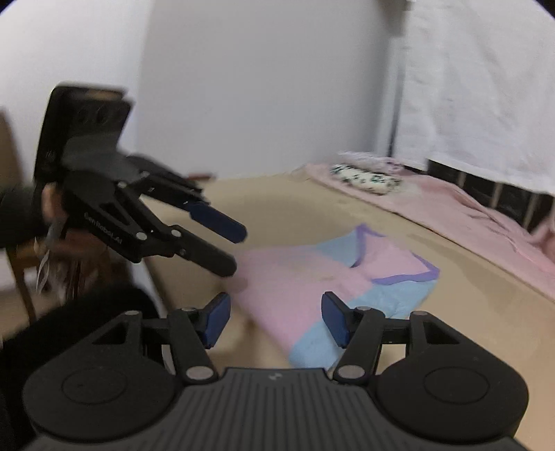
[request] For this image, determine the depth of the surface at x=211, y=213.
a. 21.5 cm b. 10.5 cm c. 5.1 cm d. 44.3 cm
[reply] a.
[request] For this image, determine the depth of the surface at x=241, y=287.
a. 15.9 cm b. 24.3 cm
[reply] b.
[request] For this image, determine the depth of the surface at x=404, y=96.
a. 13.6 cm b. 66.4 cm c. 23.1 cm d. 39.2 cm
[reply] b.
[request] For this image, determine the depth of the surface at x=317, y=310.
a. 21.8 cm b. 43.2 cm
[reply] a.
